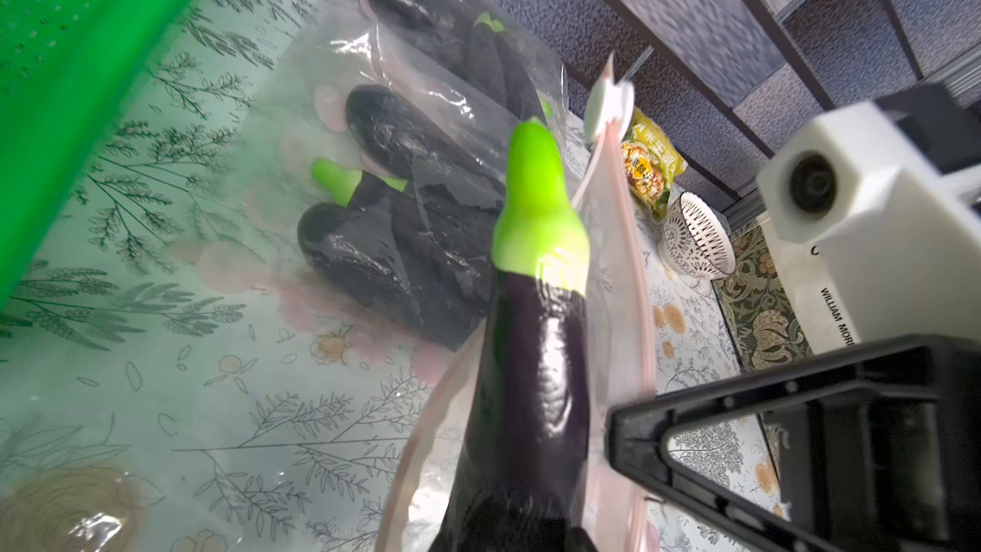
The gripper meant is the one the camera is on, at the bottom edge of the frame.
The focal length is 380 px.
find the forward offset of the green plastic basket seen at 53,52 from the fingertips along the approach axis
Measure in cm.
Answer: Approx. 7 centimetres.
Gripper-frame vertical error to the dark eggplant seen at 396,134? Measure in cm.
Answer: Up: 8 centimetres.
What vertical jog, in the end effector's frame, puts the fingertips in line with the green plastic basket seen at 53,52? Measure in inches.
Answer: Up: 4 inches.
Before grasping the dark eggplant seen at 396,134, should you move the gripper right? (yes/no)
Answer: No.
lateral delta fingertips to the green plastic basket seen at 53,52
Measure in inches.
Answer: Left: 5 inches.
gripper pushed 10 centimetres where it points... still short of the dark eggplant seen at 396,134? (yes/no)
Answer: Yes.
